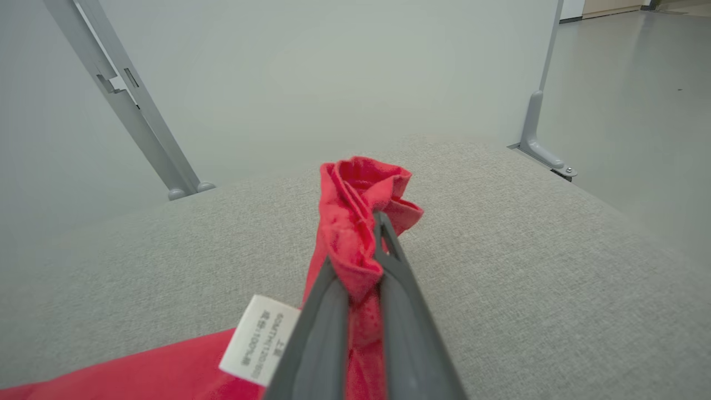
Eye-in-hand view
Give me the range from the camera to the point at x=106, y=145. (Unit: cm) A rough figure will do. 56 cm
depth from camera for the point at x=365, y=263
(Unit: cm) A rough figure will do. 8 cm
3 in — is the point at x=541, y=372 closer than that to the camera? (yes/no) No
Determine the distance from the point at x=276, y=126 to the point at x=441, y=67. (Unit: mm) 424 mm
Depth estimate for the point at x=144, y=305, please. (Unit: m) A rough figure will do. 0.22 m
